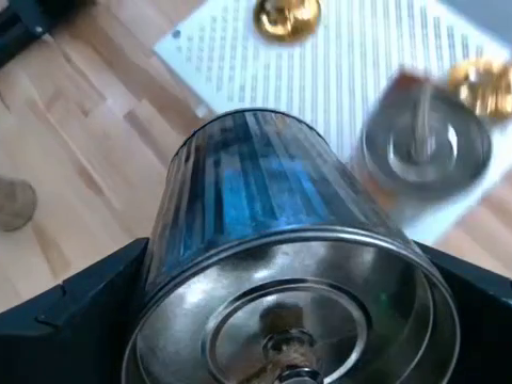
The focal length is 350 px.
tip-to-squat silver cylinder at (426, 147) offset (meters; count right and up and forward as positive): 0.099, 0.007, 0.114
